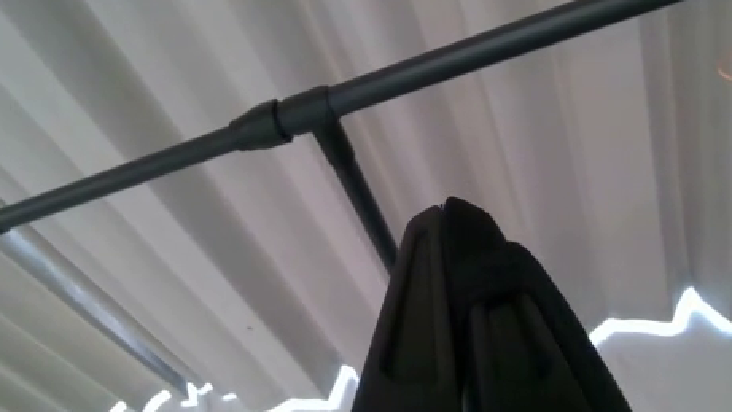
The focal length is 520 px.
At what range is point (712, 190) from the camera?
1089mm

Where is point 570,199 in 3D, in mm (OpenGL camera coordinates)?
(463, 14, -1148)

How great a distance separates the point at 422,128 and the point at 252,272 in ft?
1.923

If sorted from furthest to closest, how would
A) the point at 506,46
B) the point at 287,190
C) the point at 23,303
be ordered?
the point at 23,303
the point at 287,190
the point at 506,46

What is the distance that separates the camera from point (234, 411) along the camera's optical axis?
167.5 cm

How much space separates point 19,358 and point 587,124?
1.761 meters

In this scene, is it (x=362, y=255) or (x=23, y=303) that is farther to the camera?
(x=23, y=303)

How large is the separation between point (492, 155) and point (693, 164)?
0.430 m

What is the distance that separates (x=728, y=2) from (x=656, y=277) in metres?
0.662

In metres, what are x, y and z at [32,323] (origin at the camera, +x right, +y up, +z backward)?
(-0.959, -0.343, -1.545)

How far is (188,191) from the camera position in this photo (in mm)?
1167

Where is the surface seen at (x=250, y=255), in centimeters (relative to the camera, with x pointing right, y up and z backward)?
(-28.1, -12.4, -130.6)

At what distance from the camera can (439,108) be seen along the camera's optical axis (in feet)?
3.371

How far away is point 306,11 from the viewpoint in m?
0.905

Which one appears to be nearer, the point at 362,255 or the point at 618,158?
the point at 618,158

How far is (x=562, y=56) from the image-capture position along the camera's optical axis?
940 millimetres

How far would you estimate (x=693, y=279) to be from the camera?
1.268 metres

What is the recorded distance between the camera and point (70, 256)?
1.326 metres

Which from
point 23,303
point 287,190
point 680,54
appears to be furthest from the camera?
point 23,303

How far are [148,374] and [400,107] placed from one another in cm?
129.6

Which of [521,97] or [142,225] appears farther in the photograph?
[142,225]

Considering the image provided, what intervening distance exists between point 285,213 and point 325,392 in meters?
0.663

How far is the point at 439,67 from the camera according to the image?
0.372 meters
